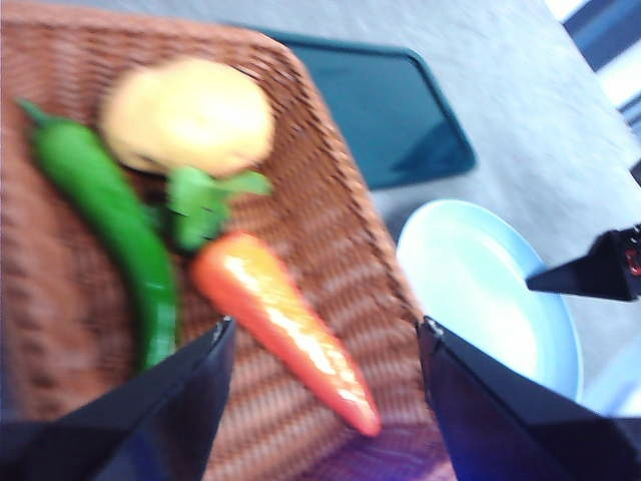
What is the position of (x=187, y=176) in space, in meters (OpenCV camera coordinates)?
(-0.066, -0.030, 0.213)

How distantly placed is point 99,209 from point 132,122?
0.048 m

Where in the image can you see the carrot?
(289, 332)

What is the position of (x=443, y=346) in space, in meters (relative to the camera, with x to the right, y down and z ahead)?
(0.024, 0.022, 0.096)

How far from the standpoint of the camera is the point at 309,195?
0.975 feet

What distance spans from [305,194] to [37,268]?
16.2 centimetres

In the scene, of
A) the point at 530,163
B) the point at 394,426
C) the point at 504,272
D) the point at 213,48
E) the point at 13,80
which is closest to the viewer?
the point at 394,426

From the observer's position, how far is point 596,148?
707 mm

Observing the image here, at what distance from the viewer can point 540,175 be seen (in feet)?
1.861

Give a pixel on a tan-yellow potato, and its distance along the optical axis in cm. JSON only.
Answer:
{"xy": [188, 115], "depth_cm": 23.3}

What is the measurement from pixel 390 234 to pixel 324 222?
99mm

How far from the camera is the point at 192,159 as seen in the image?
24.4 cm

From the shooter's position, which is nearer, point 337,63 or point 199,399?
point 199,399

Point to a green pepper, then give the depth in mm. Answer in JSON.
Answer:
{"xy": [111, 221], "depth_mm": 215}

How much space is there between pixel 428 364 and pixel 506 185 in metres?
0.451

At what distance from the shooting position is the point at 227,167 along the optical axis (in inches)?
10.32

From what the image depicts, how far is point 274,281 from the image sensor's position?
0.245m

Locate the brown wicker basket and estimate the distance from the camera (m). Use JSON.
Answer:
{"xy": [340, 229], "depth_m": 0.286}

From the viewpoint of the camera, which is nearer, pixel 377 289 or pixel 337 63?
pixel 377 289

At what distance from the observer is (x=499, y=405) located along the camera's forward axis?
72 mm

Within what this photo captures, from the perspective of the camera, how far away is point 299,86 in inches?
11.90
